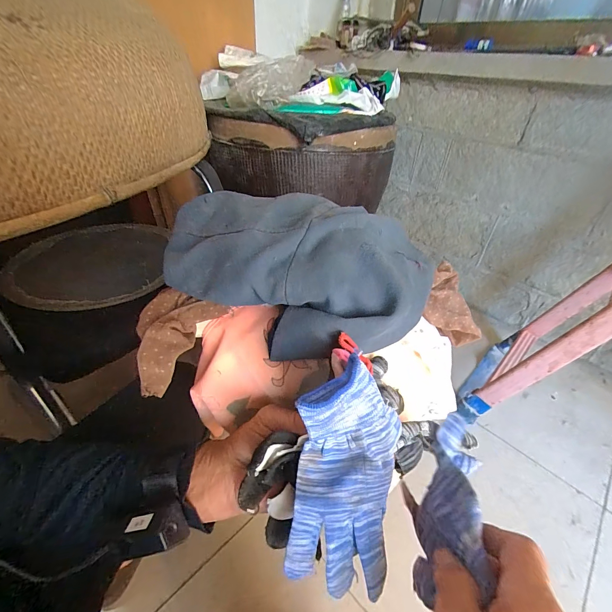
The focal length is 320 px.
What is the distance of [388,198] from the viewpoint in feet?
5.298

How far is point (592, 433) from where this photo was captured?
100.0 cm

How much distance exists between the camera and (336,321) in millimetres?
301

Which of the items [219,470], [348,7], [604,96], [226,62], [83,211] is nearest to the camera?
[219,470]

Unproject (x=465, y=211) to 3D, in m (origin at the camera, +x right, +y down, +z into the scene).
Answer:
(0.707, -0.420, 1.399)

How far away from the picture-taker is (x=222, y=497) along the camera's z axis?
292mm

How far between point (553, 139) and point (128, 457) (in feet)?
4.794

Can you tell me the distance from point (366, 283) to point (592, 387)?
4.363 ft

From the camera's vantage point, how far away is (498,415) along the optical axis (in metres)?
1.030

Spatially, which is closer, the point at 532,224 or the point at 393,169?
the point at 532,224

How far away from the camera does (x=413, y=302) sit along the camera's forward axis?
32.8 cm

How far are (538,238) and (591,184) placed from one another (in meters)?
0.228

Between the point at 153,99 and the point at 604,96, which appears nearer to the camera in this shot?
the point at 153,99

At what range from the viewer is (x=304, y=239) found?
1.097ft

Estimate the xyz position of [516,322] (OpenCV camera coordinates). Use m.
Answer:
(0.938, 0.072, 1.407)

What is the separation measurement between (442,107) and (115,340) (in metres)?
1.453

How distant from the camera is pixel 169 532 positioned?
258 millimetres

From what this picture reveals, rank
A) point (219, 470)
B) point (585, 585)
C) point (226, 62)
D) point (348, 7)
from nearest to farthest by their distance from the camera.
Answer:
point (219, 470), point (585, 585), point (226, 62), point (348, 7)

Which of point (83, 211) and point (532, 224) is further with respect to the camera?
point (532, 224)

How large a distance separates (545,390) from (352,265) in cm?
118.4

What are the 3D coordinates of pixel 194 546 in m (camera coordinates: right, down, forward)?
(-0.250, 0.539, 0.707)

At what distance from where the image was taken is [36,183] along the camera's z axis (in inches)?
19.02

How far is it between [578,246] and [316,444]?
1.338m
